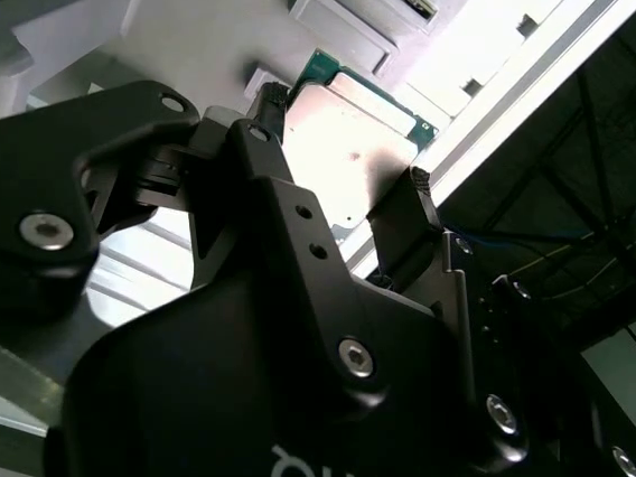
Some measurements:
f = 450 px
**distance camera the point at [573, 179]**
about 122.8 cm

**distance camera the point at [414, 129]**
about 15.8 cm

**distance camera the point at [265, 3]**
about 22.9 cm

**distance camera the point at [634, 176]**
about 123.3 cm

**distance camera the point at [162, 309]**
about 6.9 cm

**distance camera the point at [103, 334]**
about 6.7 cm

